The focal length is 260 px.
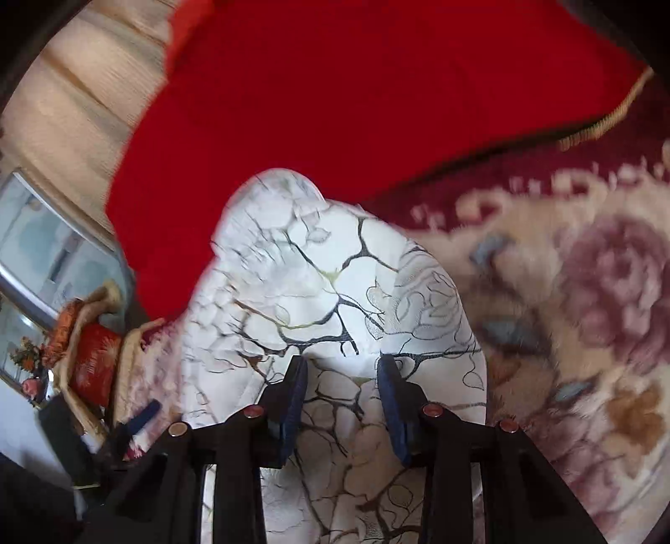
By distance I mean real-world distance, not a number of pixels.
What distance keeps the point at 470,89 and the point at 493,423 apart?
331 mm

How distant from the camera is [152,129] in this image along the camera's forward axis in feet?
1.24

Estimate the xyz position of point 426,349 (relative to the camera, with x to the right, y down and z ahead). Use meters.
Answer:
(0.040, 0.027, 0.116)

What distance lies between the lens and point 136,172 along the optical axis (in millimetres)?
456

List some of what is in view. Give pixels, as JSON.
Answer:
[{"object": "window", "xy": [46, 247]}]

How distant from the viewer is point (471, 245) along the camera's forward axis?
203mm

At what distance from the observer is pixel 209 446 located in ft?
0.21

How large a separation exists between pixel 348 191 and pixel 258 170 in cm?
14.5

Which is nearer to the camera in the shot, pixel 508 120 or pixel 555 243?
pixel 555 243

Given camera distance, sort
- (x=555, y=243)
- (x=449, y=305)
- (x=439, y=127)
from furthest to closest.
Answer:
(x=439, y=127)
(x=555, y=243)
(x=449, y=305)

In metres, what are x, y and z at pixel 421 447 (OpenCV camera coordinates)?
(0.024, 0.047, 0.066)

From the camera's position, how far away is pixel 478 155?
0.25m

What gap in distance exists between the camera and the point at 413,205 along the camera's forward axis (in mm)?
277

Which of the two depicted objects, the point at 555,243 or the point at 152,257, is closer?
the point at 555,243

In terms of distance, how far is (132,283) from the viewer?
0.83 m

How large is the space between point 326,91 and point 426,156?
0.512ft

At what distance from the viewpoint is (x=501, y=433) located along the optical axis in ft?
0.20

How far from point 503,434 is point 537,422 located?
84 mm
